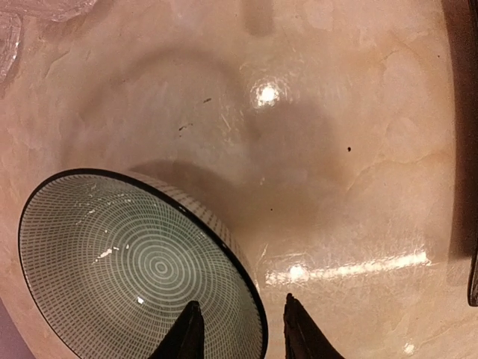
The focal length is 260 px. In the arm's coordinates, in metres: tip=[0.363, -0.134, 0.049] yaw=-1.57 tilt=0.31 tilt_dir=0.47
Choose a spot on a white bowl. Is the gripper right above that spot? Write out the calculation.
White bowl: pixel (127, 262)
Going straight down, the gripper lands at: (253, 262)
Offset right in the picture ≈ -0.068 m
Offset up in the picture ≈ 0.000 m
Picture right, in the arm's axes = (cos(yaw), sin(yaw)) = (cos(-1.57), sin(-1.57)) = (0.001, -1.000)
Picture up, in the arm's axes = (-sin(yaw), cos(yaw)) = (1.000, 0.001)
Move = offset right · picture right + offset up · picture up = -0.068 · (0.001, -1.000) + 0.000 · (1.000, 0.001) = (0.000, 0.068) m
Target = tip + move = (0.363, -0.134) + (0.000, 0.068) = (0.363, -0.066) m
Distance to move = √(0.000² + 0.068²) = 0.068 m
Lined up (within 0.02 m)? 0.068 ≥ 0.02, so no
